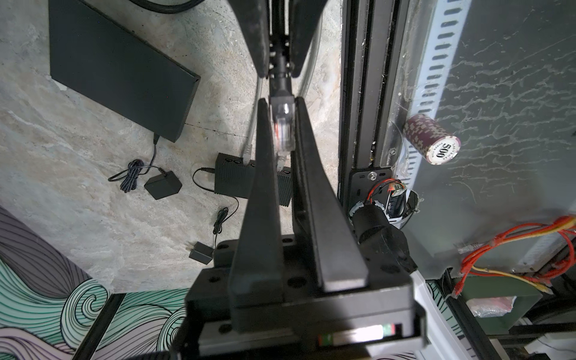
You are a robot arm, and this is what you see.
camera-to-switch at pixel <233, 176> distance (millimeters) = 346
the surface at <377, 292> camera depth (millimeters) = 74
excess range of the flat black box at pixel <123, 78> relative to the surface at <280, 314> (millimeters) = 190
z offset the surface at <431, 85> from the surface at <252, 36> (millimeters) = 216
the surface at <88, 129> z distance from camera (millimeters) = 329
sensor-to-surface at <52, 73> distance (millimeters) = 258
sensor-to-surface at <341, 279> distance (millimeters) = 74
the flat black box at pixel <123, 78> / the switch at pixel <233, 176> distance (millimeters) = 188
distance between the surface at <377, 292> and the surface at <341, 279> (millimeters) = 14
